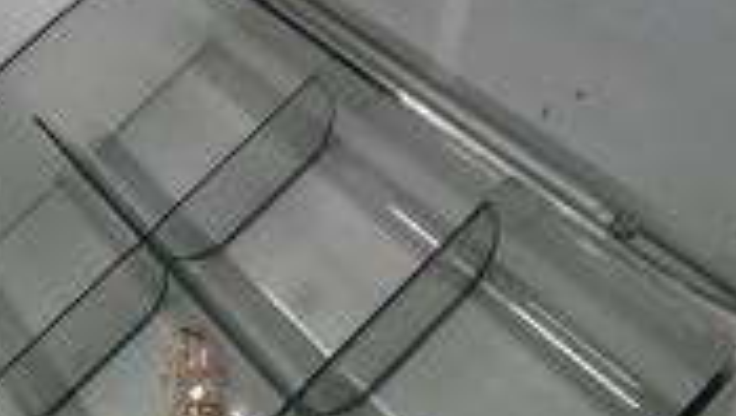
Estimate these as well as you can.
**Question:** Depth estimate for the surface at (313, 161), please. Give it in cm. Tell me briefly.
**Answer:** The surface at (313, 161) lies at roughly 24.5 cm from the camera.

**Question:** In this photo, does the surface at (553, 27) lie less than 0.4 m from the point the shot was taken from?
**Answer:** Yes

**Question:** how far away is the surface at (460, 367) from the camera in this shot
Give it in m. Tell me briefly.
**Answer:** The surface at (460, 367) has a depth from the camera of 0.208 m.

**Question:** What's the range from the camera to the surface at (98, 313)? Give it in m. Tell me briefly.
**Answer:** Measured from the camera, the surface at (98, 313) is 0.226 m away.

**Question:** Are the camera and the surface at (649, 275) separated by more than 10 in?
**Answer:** No

